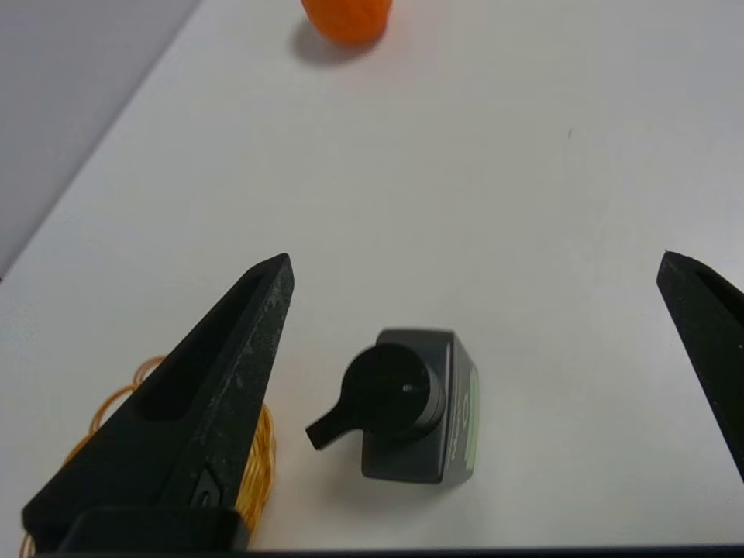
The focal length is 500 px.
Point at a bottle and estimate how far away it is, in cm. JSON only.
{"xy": [408, 401], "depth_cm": 16.2}
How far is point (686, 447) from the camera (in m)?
0.27
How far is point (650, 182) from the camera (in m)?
0.32
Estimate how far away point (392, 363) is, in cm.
16.9
